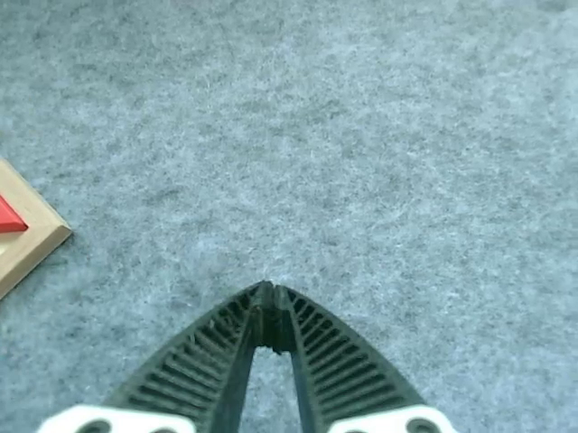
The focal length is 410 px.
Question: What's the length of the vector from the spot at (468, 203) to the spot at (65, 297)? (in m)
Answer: 0.164 m

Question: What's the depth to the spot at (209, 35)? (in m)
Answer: 0.205 m

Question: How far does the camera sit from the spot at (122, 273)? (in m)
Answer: 0.164 m

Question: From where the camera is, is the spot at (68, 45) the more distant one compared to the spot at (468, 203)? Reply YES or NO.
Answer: YES

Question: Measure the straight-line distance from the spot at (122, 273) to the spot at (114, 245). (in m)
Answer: 0.013 m

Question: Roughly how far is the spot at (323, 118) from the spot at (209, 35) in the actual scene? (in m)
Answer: 0.076 m

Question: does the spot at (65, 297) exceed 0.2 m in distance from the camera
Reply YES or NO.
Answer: NO

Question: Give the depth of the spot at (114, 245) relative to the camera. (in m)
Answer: 0.168 m

